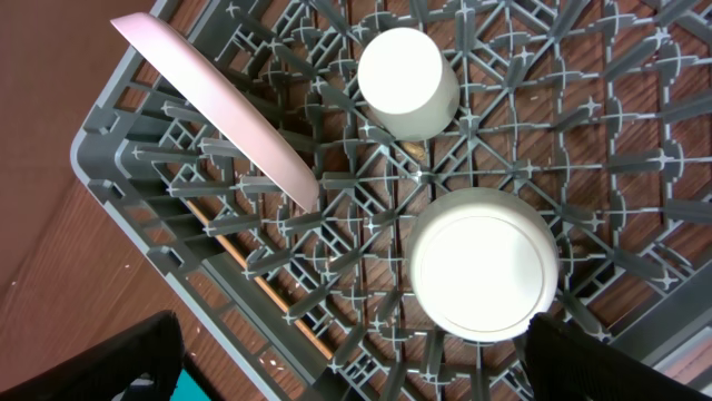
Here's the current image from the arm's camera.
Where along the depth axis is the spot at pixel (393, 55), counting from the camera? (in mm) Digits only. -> 239
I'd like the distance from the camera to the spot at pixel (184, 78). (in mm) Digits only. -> 188
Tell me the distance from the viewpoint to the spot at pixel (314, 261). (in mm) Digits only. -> 352
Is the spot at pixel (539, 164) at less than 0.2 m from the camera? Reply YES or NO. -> NO.
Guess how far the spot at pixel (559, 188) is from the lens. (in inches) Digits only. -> 12.1
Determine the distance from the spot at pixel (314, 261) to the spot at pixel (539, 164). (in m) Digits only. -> 0.226
